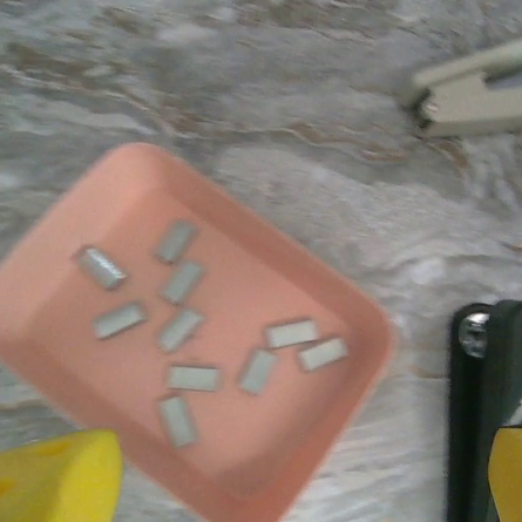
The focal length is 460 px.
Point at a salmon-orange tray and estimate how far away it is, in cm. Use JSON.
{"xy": [35, 292], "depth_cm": 25.3}
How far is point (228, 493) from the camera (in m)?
0.244
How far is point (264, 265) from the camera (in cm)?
27.6
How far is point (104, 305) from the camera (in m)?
0.262
